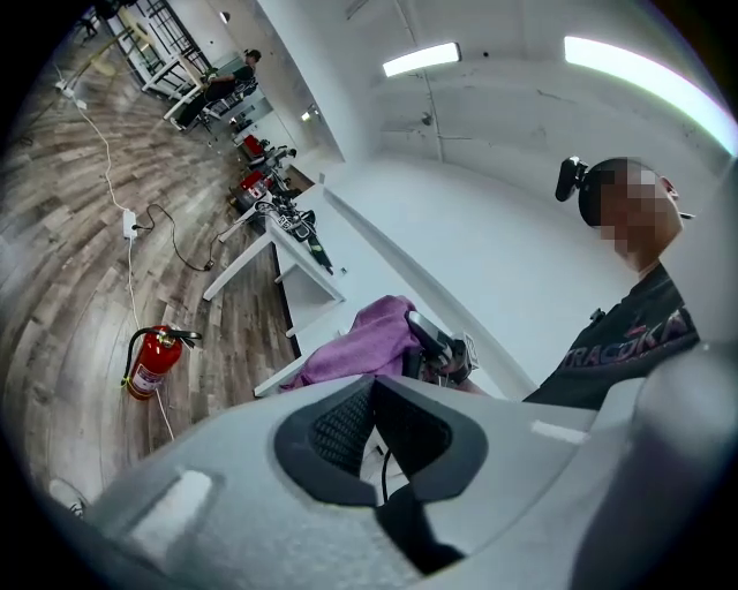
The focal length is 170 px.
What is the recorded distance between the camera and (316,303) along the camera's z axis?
178.3 centimetres

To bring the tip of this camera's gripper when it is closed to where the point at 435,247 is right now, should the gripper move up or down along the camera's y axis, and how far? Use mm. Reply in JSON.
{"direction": "up", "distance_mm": 454}

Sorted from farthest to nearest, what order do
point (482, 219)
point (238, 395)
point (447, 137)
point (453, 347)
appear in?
1. point (447, 137)
2. point (482, 219)
3. point (238, 395)
4. point (453, 347)

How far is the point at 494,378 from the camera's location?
93.8 cm

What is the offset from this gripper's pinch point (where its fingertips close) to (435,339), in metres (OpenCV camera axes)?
(0.082, 0.015, 0.130)

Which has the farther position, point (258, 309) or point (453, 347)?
point (258, 309)

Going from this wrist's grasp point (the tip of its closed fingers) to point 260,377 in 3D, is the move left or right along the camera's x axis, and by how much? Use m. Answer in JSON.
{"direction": "left", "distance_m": 0.782}

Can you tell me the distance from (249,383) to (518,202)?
2788 mm

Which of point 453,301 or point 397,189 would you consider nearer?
point 453,301

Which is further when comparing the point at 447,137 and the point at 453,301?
the point at 447,137

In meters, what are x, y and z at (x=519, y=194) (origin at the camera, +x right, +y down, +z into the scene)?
(1.599, -1.075, 1.420)

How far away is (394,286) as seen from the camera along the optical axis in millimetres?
1563

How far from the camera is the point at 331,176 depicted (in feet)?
9.800

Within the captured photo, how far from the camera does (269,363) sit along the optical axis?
3.886 feet

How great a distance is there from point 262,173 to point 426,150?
11.681 ft

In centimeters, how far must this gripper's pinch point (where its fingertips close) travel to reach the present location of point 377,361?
8.4

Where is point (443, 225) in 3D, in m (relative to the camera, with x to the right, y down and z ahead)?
(0.680, -0.649, 1.558)

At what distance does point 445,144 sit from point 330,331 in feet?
9.228

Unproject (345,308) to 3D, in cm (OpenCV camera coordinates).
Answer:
(-25.8, 15.0, 163.2)

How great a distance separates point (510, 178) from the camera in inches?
57.33

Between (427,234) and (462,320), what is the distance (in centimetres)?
85.8

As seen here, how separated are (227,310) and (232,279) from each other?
41.0cm

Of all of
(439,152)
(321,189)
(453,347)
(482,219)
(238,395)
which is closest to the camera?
(453,347)

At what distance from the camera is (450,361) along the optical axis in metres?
0.251

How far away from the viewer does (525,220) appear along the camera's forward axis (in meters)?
1.263

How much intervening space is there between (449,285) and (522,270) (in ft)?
1.989

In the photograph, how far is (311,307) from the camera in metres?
1.783
